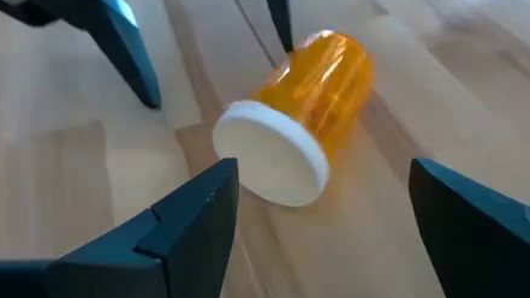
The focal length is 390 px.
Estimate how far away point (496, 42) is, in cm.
23.3
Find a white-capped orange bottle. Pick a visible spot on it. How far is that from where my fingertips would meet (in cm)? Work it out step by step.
Where the fingertips would meet: pixel (336, 183), depth ≈ 10.9 cm
White-capped orange bottle: pixel (281, 131), depth ≈ 12.8 cm
Forward = object depth - fingertip depth = 12.8 - 10.9 = 1.9 cm
Right of the fingertips ≈ -1.6 cm
Down from the fingertips ≈ -1.4 cm
Total distance = √(forward² + right² + down²) = √(1.9² + (-1.6)² + (-1.4)²) = 2.9 cm
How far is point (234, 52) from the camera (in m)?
0.220
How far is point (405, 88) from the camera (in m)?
0.204
